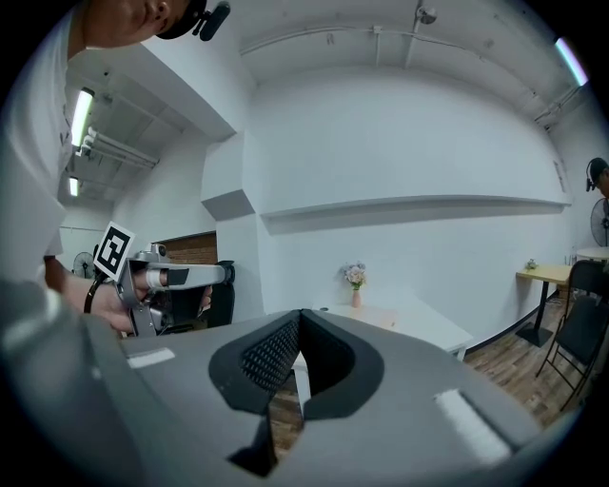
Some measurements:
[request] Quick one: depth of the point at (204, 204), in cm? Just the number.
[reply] 102.0
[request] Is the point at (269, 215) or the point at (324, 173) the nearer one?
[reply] point at (324, 173)
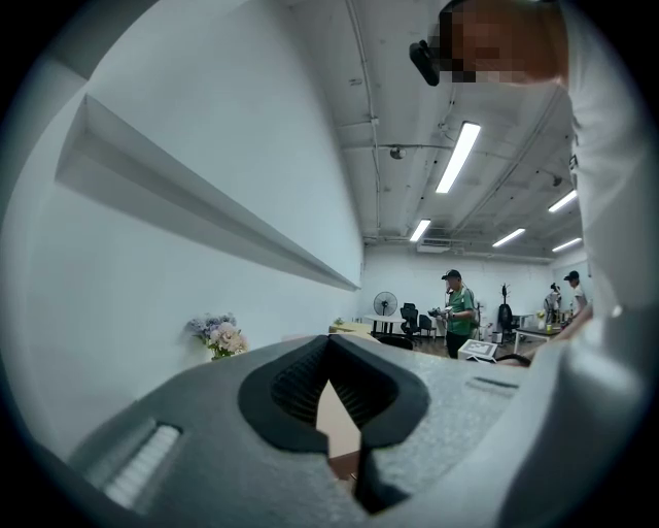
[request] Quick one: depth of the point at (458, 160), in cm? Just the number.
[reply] 137.7
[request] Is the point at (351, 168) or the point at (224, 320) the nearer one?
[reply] point at (224, 320)
